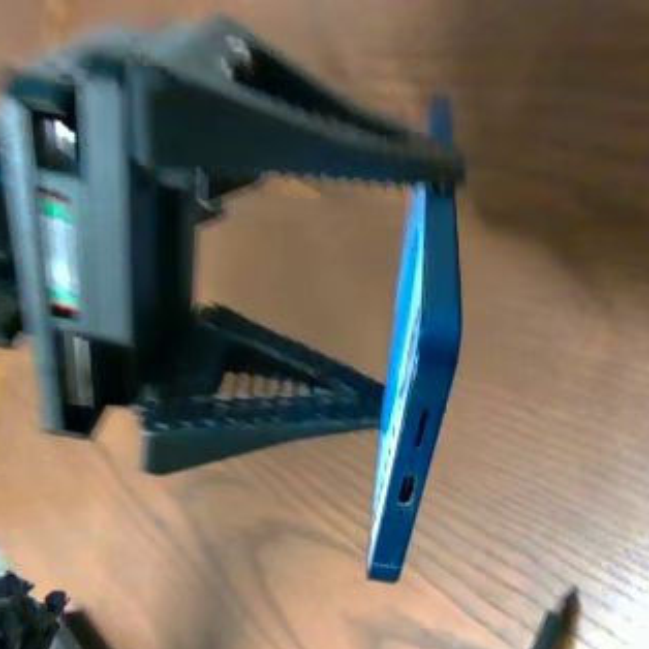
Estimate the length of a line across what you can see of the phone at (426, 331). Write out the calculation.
Physical size: about 9.2 cm
Edges: (395, 580), (444, 189)
Size in pixels = sqrt((444 - 395)^2 + (580 - 189)^2) = 394 px
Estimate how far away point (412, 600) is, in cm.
31.5
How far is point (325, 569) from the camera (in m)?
0.36
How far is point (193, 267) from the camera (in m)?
0.22
